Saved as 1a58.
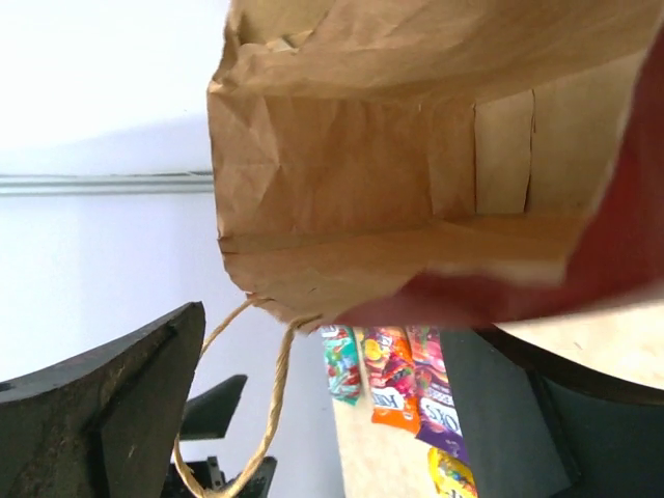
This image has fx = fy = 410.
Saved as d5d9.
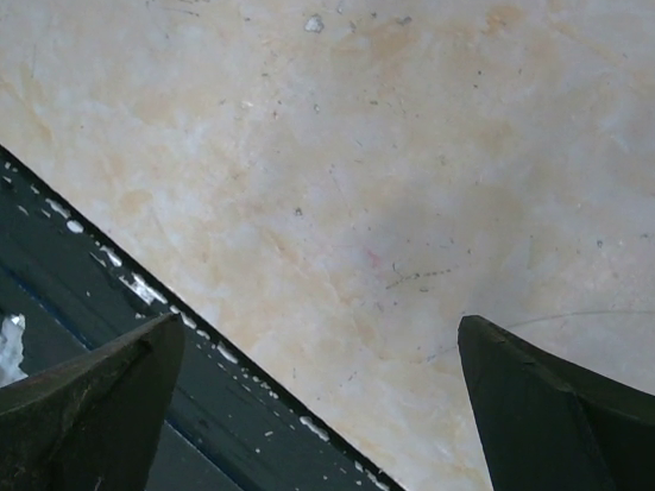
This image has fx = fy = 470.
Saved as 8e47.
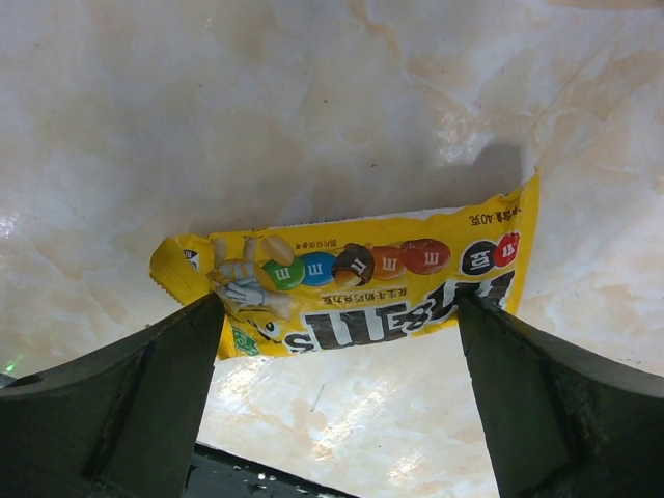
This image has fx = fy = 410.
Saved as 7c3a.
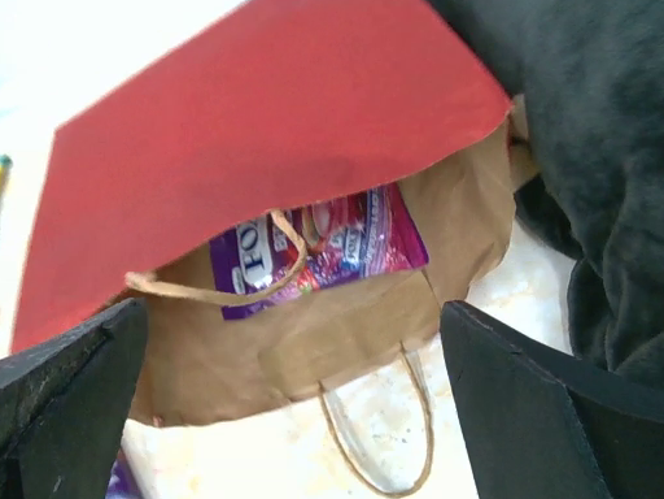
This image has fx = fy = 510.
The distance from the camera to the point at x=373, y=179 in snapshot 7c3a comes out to 25 centimetres.
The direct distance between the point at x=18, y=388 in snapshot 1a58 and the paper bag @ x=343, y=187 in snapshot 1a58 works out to 27 centimetres.
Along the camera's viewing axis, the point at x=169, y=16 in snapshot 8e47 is 10 centimetres out.
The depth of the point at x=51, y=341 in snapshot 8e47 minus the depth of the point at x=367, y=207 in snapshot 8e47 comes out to 2 centimetres.
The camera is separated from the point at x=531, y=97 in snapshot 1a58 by 34 centimetres.
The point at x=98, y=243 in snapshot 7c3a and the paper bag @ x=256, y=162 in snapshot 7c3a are 11 centimetres apart.
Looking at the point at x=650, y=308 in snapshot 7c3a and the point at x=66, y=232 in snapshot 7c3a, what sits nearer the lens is the point at x=650, y=308 in snapshot 7c3a.
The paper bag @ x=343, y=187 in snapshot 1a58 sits 32 centimetres from the camera.
